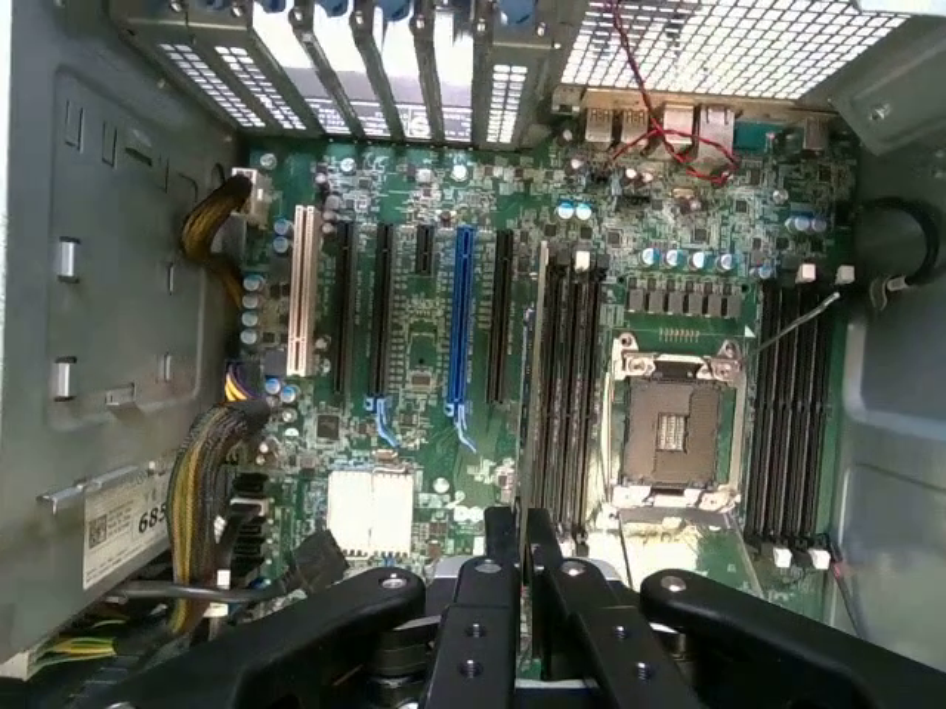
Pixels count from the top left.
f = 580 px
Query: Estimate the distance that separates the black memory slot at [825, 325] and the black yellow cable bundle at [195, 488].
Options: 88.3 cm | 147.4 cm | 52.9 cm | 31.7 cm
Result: 31.7 cm
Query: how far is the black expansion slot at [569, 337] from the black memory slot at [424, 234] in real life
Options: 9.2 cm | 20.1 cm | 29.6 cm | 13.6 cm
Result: 9.2 cm
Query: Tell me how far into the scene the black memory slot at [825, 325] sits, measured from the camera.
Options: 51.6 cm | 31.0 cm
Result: 31.0 cm
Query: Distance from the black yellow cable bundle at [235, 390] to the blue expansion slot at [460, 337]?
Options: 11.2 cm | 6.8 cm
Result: 11.2 cm
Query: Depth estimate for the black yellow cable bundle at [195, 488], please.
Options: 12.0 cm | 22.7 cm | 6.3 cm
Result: 22.7 cm
